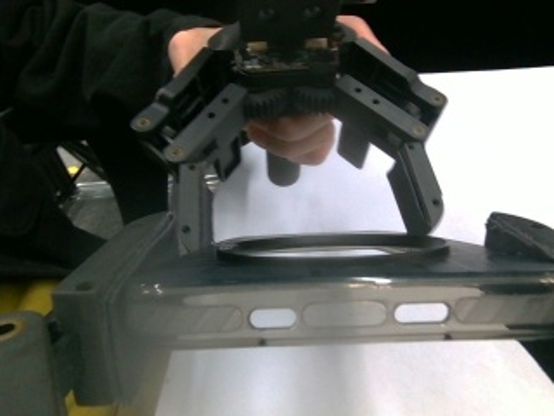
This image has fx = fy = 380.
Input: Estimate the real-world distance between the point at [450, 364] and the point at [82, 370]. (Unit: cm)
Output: 19.9 cm
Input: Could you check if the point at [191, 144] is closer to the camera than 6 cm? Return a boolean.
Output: false
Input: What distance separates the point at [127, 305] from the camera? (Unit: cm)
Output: 6.6 cm
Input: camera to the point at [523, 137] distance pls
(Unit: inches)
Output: 14.1 in
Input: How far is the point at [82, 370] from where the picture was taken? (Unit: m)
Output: 0.067 m
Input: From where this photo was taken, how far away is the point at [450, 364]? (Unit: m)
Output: 0.204 m
